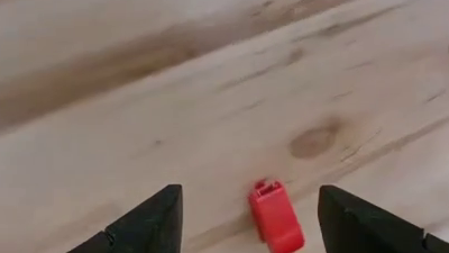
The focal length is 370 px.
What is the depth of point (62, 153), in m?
0.157
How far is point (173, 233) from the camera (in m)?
0.090
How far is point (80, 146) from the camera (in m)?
0.158
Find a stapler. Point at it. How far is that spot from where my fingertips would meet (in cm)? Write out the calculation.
Where the fingertips would meet: pixel (250, 205), depth: about 11.0 cm
Stapler: pixel (276, 218), depth: about 18.3 cm
Forward = object depth - fingertip depth = 18.3 - 11.0 = 7.3 cm
Right of the fingertips: about 2.0 cm
Down from the fingertips: about 2.0 cm
Straight-line distance = sqrt(forward^2 + right^2 + down^2) = sqrt(7.3^2 + 2.0^2 + 2.0^2) = 7.8 cm
